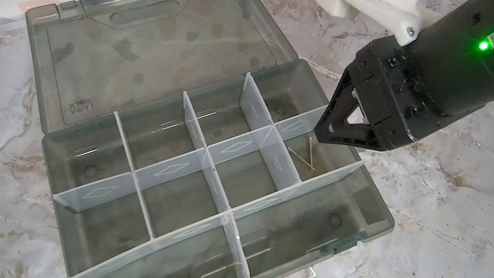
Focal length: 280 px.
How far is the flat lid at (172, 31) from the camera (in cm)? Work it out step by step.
Real size ≈ 30.7 cm
Opposite edges: (35, 72), (263, 5)
Size in the image = √((263 - 35)² + (72 - 5)²) = 238 px
Distance = focal length × real size / size in the image = 280 × 30.7 / 238 = 36.1 cm
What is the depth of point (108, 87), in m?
0.354
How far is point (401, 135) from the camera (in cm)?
17.7
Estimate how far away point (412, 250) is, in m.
0.313
